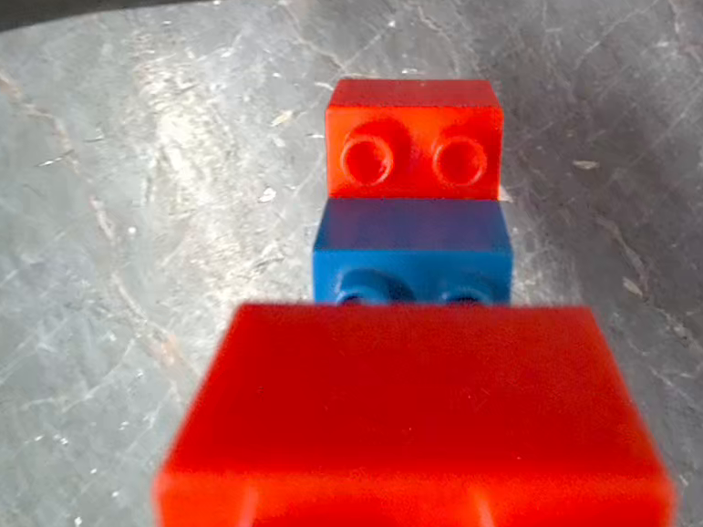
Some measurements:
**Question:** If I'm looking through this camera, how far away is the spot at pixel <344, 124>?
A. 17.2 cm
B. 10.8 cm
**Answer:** B

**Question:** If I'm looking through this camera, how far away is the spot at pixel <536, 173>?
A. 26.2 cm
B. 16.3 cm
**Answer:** B

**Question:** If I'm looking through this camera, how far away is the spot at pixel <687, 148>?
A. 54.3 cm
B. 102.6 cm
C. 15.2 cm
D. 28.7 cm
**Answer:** C

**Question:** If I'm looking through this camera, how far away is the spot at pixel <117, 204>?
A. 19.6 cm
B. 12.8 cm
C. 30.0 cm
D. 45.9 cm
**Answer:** A

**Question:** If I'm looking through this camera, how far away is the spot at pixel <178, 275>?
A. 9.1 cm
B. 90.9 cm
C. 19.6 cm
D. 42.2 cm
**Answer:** C

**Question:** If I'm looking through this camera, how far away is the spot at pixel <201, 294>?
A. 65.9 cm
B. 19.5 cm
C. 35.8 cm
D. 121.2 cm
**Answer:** B

